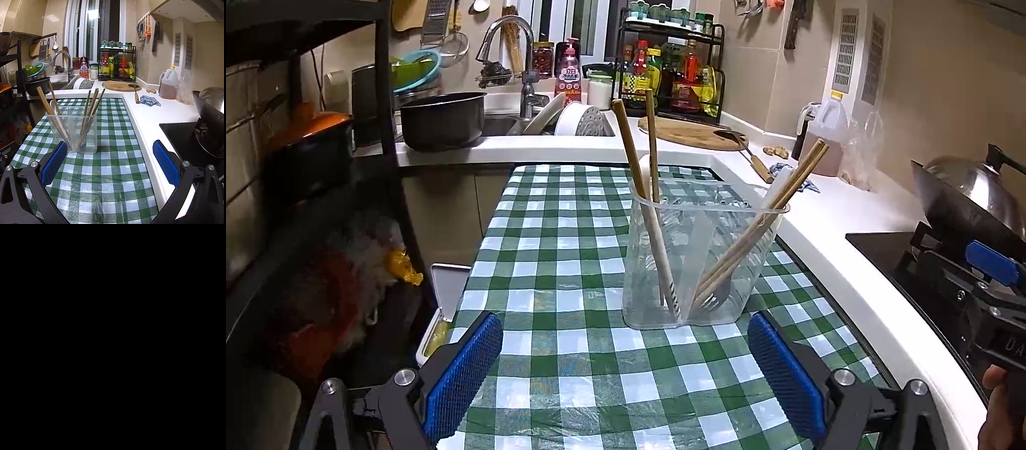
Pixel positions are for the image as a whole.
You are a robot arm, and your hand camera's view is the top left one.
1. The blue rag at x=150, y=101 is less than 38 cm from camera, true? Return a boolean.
False
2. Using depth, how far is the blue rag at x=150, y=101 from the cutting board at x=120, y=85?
36.4 cm
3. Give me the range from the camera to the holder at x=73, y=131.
29.5 cm
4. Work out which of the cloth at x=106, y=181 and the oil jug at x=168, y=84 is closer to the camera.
The cloth
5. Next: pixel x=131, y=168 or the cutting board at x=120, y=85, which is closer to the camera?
Pixel x=131, y=168
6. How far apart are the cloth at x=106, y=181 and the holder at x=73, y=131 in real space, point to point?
17.4 cm
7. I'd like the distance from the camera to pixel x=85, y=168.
28.5 cm
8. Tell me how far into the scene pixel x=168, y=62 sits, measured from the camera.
74.5 cm
